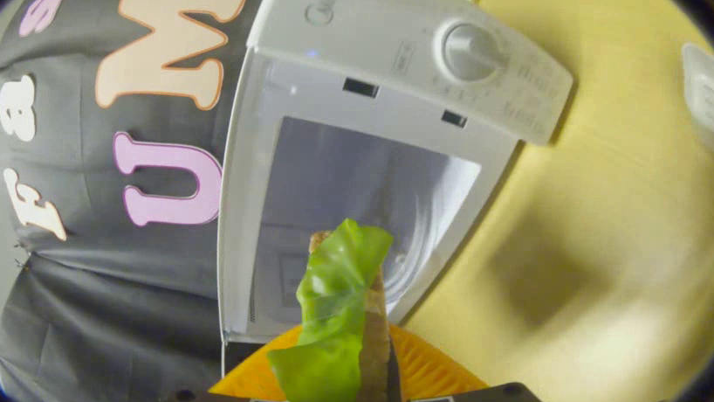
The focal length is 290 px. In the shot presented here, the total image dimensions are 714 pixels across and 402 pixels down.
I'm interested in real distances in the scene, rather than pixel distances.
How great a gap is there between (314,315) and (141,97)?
0.683 m

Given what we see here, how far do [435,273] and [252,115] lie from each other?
28.6cm

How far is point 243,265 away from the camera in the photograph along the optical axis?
0.231 metres

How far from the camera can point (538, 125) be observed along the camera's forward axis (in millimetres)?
170

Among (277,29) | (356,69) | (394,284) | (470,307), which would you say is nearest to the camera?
(277,29)

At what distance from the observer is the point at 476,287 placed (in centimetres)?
28.2

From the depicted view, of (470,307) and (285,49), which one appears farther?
(470,307)

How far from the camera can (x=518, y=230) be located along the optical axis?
0.234m

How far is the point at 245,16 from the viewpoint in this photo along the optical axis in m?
0.444

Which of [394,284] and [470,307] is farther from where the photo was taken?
[394,284]

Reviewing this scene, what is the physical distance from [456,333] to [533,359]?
123 millimetres

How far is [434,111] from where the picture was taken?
0.182 meters

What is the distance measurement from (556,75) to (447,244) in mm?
226

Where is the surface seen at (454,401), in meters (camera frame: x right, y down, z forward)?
(0.029, 0.065, 0.057)

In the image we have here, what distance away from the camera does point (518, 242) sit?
233 millimetres

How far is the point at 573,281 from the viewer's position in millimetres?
163

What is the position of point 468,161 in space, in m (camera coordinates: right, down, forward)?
(0.093, -0.038, 0.219)

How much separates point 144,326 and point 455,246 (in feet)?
3.277

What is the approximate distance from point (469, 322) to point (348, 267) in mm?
249

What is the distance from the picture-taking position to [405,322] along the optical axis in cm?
39.4

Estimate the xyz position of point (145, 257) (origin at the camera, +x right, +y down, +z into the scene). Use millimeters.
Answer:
(-702, 209, 720)

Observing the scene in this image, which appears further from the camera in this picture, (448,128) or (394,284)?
(394,284)

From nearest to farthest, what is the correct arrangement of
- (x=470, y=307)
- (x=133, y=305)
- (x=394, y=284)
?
1. (x=470, y=307)
2. (x=394, y=284)
3. (x=133, y=305)
